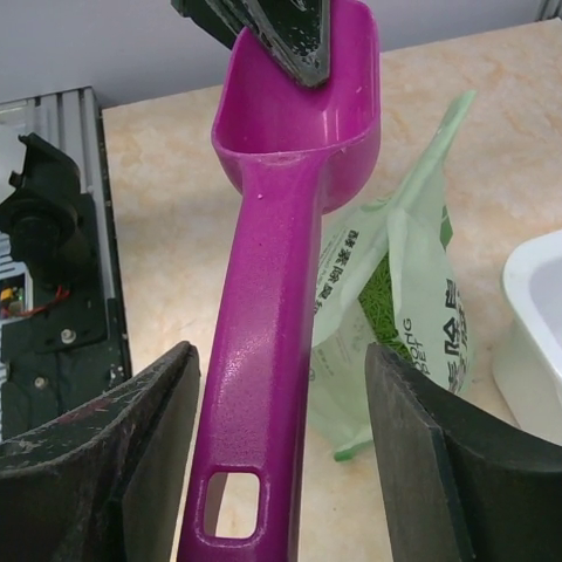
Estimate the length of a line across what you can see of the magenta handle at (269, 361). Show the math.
Real size ≈ 2.3 cm
Edges: (212, 357), (308, 364)
Apparent size = √((308 - 212)² + (364 - 357)²) = 96 px
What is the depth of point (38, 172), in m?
0.431
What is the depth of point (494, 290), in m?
0.524
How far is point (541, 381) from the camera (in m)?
0.374
